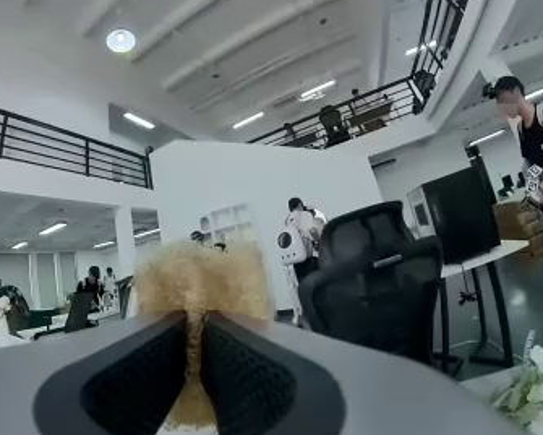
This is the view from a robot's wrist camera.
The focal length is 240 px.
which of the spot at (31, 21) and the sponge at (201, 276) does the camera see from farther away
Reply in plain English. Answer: the spot at (31, 21)
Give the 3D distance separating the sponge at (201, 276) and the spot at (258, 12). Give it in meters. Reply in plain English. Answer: Somewhere around 6.25 m.
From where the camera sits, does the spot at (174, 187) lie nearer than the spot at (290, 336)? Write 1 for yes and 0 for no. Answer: 0
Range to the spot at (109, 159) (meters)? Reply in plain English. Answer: Around 3.70 m.
